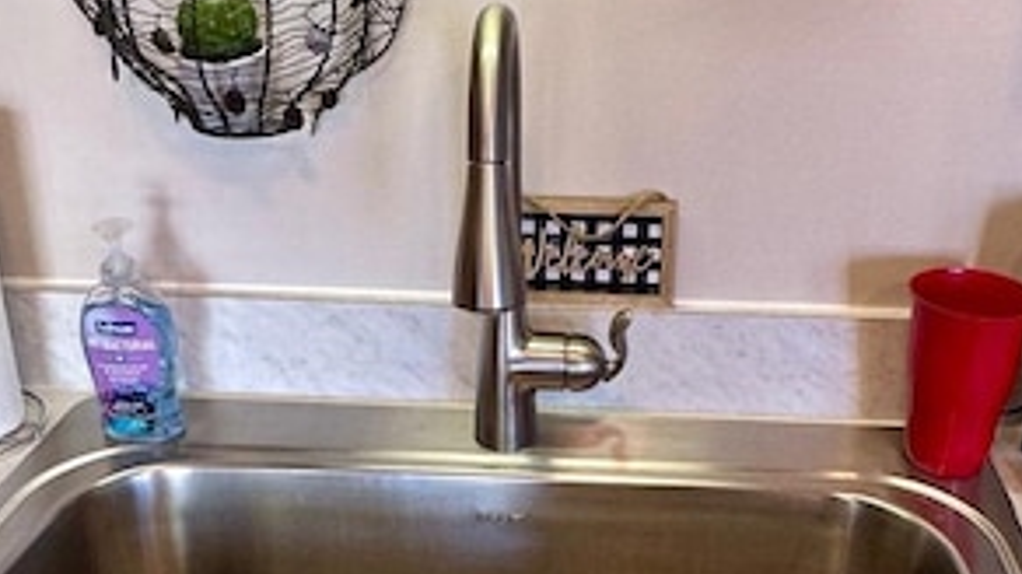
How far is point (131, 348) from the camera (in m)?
1.15
